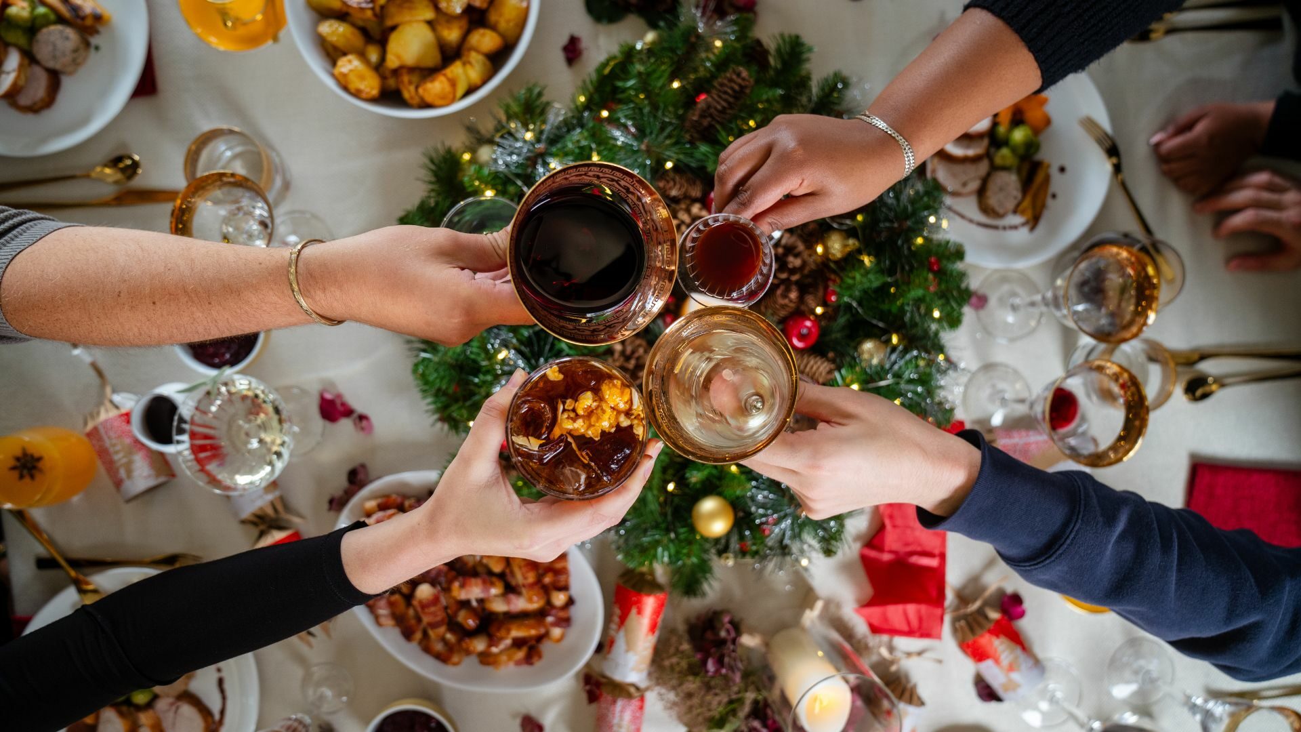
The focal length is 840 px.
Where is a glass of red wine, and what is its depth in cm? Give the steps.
Location: (1066, 408)
Edge pixels: (963, 391), (1146, 422)
Apparent size = √((1146 − 963)² + (422 − 391)²) = 186 px
Actual size ≈ 18.4 cm
Distance = focal length × actual size ÷ apparent size = 840 × 18.4 ÷ 186 = 83.1 cm
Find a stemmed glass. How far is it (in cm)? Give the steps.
Location: (1085, 292)
Edge pixels: (976, 313), (1182, 276)
Apparent size = √((1182 − 976)² + (313 − 276)²) = 209 px
Actual size ≈ 20.9 cm
Distance = focal length × actual size ÷ apparent size = 840 × 20.9 ÷ 209 = 84.0 cm
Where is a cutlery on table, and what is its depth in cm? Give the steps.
Location: (1124, 188)
Edge pixels: (1087, 115), (1170, 280)
Apparent size = √((1170 − 1087)² + (280 − 115)²) = 185 px
Actual size ≈ 18.8 cm
Distance = focal length × actual size ÷ apparent size = 840 × 18.8 ÷ 185 = 85.4 cm
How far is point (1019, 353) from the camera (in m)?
0.89
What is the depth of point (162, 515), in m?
0.84
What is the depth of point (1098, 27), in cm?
66.5
